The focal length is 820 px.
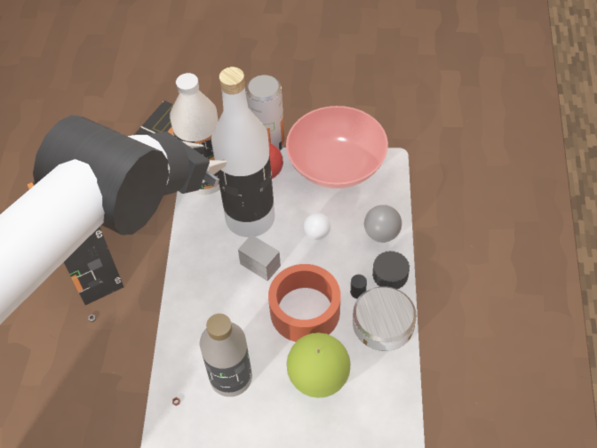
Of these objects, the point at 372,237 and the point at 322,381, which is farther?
the point at 372,237

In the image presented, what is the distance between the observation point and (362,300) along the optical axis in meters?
1.119

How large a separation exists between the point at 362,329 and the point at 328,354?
0.084 metres

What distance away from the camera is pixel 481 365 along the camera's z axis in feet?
3.609

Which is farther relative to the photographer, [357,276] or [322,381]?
[357,276]

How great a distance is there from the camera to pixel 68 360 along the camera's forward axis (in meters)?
1.118

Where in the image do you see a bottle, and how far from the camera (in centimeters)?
(242,161), 107.5 centimeters

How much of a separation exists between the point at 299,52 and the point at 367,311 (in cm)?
54.2

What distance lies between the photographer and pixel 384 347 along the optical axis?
110.0 centimetres

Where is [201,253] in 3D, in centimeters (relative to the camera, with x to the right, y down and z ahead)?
(-14.4, 4.4, 121.0)

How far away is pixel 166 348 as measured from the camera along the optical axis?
1125mm

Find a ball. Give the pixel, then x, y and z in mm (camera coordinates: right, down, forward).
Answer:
[317,226], at (28, 3, 1188)

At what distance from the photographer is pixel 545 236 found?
1.213 m

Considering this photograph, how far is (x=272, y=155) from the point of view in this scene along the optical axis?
124.6cm

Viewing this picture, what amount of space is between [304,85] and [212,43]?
0.197m

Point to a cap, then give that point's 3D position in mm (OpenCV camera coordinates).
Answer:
(358,285), at (83, 85, 1137)

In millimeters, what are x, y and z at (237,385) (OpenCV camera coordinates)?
(-79, 209, 1058)

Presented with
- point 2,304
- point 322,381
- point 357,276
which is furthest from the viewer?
point 357,276

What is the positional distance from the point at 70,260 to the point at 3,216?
28.9 centimetres

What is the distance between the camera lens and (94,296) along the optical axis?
116.0cm

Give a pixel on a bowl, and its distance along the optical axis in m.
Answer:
[337, 147], 1.313 m
